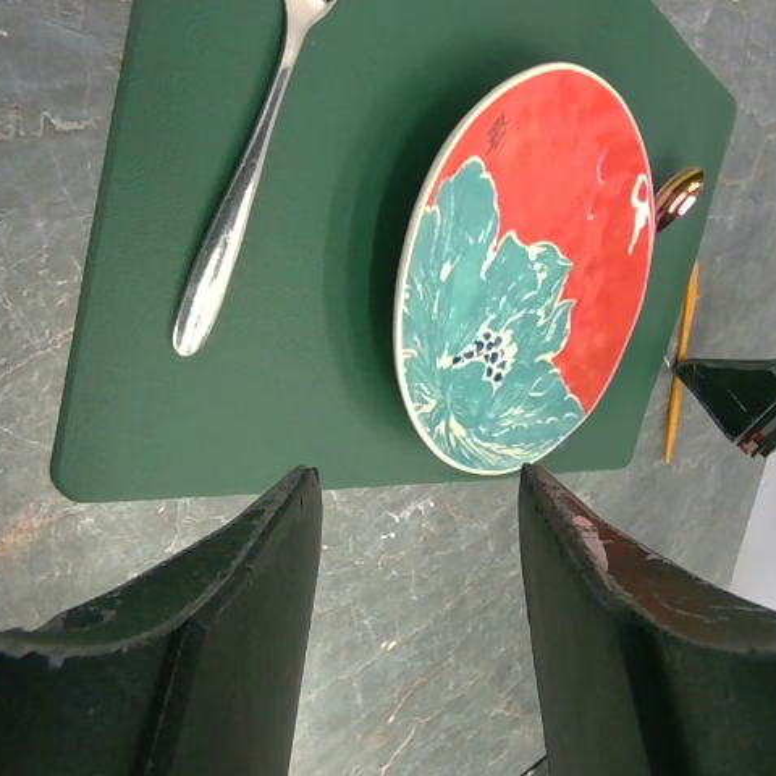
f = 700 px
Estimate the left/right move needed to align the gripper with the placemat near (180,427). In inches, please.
3.7 in to the left.
